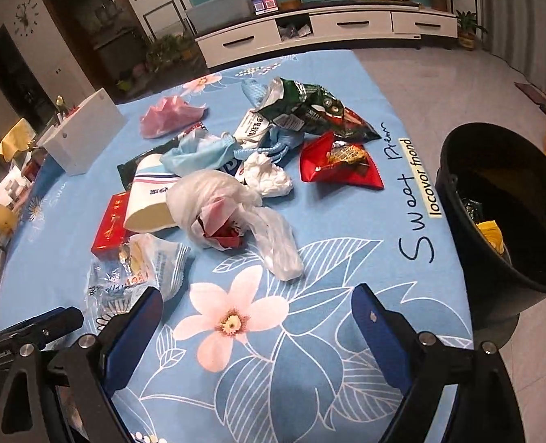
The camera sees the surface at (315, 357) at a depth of 6.0 inches.
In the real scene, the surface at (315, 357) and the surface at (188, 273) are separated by 5.2 inches, point to point.
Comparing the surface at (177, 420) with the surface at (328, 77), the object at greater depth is the surface at (328, 77).
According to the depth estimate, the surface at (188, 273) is 8.5 inches from the camera.
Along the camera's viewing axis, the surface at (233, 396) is 5.8 inches out.
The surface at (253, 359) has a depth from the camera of 6.3 inches.
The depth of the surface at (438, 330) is 5.3 inches.
